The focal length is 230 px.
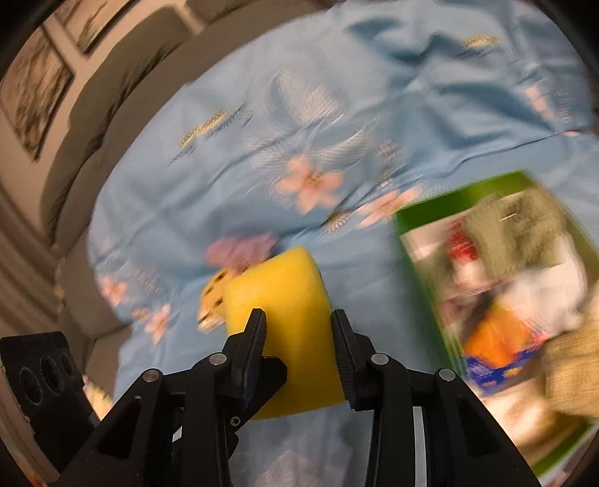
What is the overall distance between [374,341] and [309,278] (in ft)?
0.450

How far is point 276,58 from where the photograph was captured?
241mm

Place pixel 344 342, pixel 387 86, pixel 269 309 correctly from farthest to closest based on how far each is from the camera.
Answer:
pixel 387 86 → pixel 269 309 → pixel 344 342

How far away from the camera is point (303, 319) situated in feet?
0.362

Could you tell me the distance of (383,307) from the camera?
0.231 metres

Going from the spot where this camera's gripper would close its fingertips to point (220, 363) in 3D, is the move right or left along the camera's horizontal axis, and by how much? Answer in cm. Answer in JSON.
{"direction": "left", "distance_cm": 2.9}

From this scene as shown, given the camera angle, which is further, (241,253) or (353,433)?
(241,253)

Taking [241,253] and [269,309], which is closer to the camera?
[269,309]

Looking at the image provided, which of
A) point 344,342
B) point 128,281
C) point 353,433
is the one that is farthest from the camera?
point 128,281

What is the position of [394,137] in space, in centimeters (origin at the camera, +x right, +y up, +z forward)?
(14.2, 17.6, 28.7)

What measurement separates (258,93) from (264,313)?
31.0cm

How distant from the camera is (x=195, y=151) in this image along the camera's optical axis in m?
0.320

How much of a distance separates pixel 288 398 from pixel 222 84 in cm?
39.7

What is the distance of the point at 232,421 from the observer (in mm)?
69

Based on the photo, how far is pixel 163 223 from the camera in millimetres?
390

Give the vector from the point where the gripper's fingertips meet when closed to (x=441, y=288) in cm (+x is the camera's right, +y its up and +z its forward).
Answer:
(12.2, 0.9, 3.9)

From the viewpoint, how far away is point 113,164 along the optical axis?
1.458 feet

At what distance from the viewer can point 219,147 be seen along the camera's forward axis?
0.313 m

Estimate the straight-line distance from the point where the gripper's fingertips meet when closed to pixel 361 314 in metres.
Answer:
0.132

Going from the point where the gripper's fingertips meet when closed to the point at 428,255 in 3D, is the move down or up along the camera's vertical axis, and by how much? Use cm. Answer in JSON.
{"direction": "up", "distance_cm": 3.7}

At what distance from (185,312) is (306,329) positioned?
0.411 meters

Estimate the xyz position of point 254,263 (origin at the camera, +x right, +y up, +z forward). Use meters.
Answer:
(-0.062, -0.010, 0.332)

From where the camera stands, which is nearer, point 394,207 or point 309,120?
point 309,120

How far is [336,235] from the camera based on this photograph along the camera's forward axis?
34.6 centimetres

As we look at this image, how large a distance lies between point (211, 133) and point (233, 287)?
0.950 ft

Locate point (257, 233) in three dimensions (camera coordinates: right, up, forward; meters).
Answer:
(-0.066, 0.039, 0.379)

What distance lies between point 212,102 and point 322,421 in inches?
17.59
